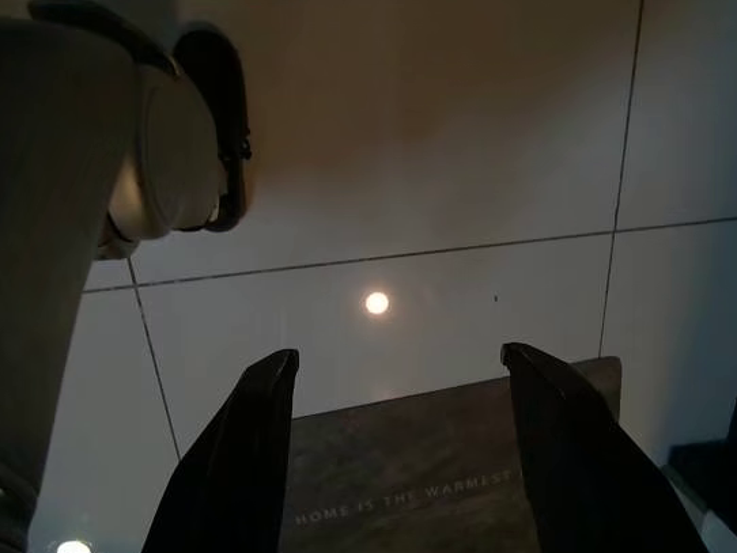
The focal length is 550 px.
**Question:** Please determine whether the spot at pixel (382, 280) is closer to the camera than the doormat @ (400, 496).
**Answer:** Yes.

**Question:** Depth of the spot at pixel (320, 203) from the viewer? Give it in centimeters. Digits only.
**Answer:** 59.7

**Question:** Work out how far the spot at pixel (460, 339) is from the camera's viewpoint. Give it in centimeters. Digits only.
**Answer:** 68.3

